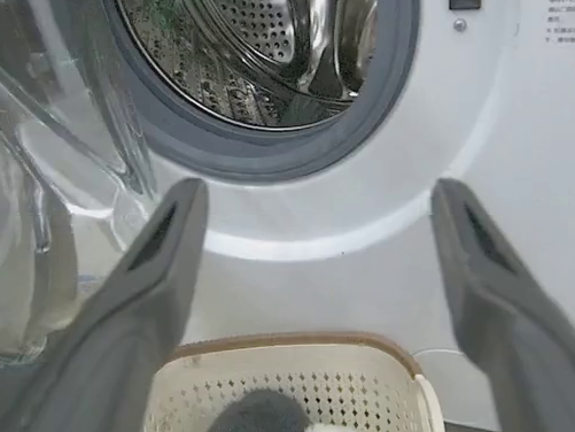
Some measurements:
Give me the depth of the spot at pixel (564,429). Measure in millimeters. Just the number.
65
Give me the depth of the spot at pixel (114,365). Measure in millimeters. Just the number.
74
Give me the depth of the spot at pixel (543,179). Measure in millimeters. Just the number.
412
